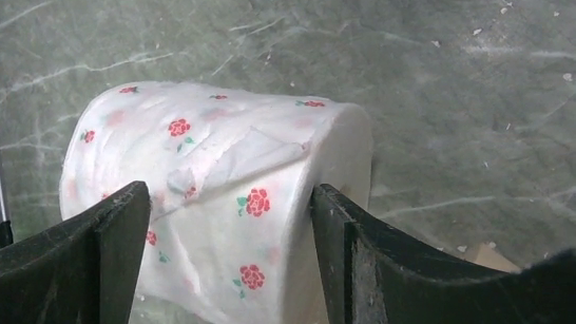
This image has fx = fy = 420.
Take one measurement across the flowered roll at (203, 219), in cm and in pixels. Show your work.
True size ≈ 9.3 cm
Endpoints: (177, 304), (244, 91)
Apparent size = √((244 - 177)² + (304 - 91)²) = 223 px
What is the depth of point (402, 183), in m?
0.219
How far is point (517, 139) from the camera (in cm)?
19.9
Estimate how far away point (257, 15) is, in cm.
28.2
